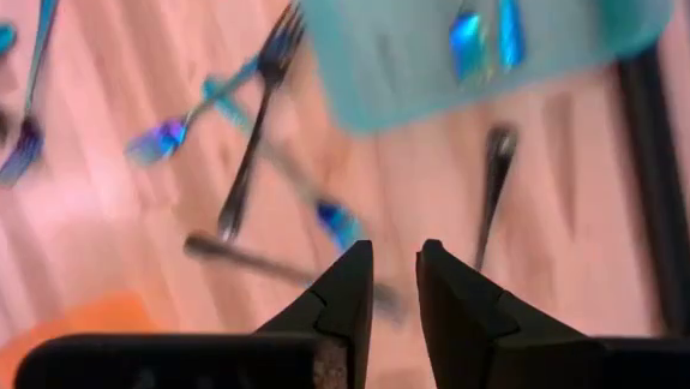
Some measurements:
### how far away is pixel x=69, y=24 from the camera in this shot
About 34.3cm

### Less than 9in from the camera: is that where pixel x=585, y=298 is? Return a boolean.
False

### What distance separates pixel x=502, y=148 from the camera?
About 27.5cm

